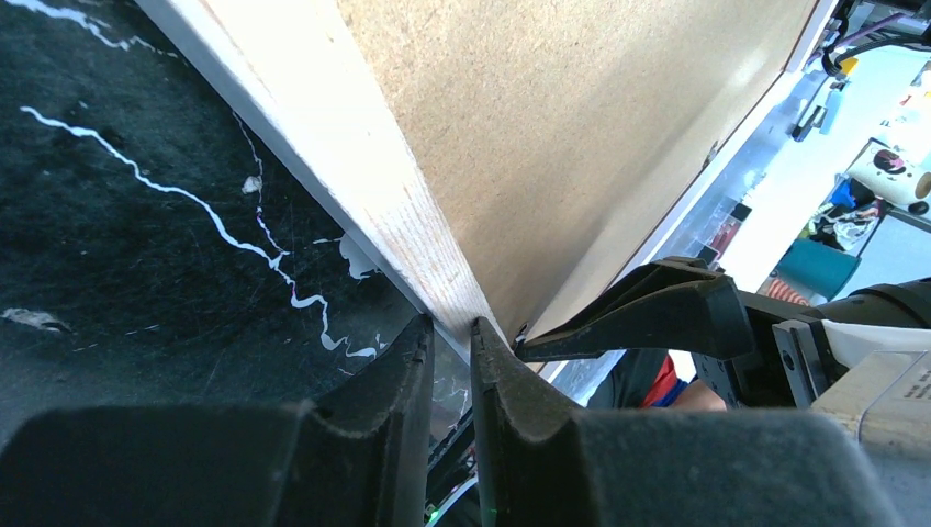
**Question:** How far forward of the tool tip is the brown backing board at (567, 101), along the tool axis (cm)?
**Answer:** 5.0 centimetres more.

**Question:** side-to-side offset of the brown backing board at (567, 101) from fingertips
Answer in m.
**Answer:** 0.036 metres to the right or so.

